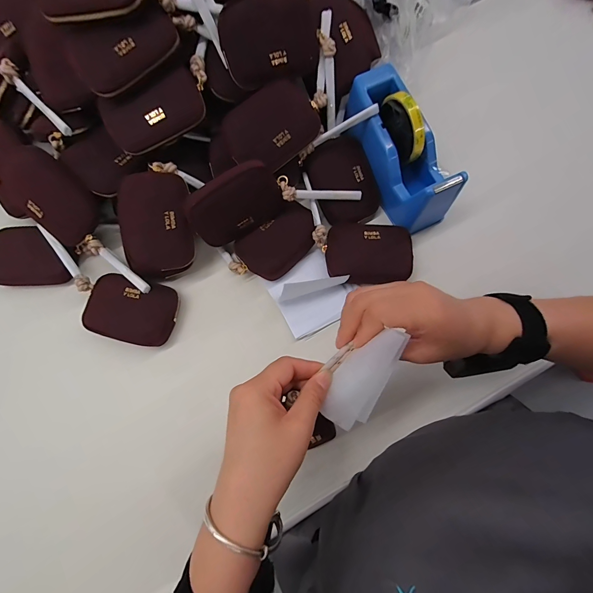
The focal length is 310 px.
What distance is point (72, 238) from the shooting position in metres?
0.420

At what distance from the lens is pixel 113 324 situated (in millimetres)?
401

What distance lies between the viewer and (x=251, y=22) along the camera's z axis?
1.186 ft

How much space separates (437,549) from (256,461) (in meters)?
0.128

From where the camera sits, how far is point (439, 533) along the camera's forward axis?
0.673 ft

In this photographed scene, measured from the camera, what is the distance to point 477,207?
1.091 meters

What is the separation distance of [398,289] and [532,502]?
0.161 m

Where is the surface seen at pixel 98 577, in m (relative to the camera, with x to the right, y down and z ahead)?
(-0.509, 0.722, 0.793)

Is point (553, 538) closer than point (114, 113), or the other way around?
point (553, 538)

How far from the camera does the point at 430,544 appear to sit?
0.665 ft

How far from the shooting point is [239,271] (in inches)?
16.58

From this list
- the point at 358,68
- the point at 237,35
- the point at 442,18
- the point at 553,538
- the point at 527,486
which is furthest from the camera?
the point at 442,18

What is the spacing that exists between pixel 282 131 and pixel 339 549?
43.6 centimetres

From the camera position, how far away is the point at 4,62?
38.8 centimetres

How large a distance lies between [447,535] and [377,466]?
0.434ft

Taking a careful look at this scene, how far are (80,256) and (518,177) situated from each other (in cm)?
116.1

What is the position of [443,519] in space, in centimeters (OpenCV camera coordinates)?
(10.1, 15.3, 21.1)

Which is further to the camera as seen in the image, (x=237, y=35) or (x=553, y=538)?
(x=237, y=35)

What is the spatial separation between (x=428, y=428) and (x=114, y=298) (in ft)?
1.359

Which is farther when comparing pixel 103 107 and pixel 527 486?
pixel 103 107

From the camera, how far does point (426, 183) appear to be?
1.411 feet

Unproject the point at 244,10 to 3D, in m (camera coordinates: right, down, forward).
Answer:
(-0.059, -0.324, 0.355)

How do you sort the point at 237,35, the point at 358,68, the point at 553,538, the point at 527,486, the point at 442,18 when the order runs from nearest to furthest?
the point at 553,538 → the point at 527,486 → the point at 237,35 → the point at 358,68 → the point at 442,18
